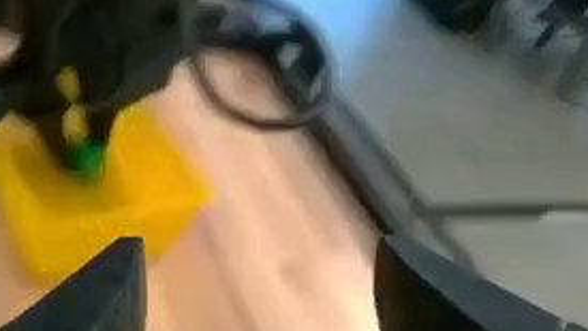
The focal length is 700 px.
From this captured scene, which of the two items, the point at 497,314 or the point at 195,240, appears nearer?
the point at 497,314

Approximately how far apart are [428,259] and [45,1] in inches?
12.09

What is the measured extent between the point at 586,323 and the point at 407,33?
68.30 inches

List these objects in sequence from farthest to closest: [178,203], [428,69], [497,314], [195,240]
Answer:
[428,69], [195,240], [178,203], [497,314]

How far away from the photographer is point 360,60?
299.7cm

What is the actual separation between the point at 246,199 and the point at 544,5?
11.404 feet

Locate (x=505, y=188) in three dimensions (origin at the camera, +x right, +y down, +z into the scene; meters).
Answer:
(0.738, 0.082, 2.569)

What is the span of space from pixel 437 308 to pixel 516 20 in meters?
4.065

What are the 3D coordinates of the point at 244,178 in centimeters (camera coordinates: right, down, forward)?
(-3.9, 1.0, 53.9)

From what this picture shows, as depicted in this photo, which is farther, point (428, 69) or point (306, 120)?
point (428, 69)

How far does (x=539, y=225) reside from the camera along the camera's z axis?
2472 mm

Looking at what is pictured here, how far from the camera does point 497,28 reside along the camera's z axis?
12.594 ft

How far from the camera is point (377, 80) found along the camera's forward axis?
9.583 ft

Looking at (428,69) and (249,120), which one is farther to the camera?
(428,69)

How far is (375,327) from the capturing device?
46.0 cm

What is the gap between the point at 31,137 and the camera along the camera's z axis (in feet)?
1.538

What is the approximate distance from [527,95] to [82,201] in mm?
3125

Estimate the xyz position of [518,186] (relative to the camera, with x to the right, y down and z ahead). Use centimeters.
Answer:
(79.7, 7.6, 261.9)

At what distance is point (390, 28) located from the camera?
3.393 metres

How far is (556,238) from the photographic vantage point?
8.028ft

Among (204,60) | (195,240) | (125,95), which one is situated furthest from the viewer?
(204,60)

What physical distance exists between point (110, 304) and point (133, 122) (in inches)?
16.02

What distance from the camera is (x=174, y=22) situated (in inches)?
13.86
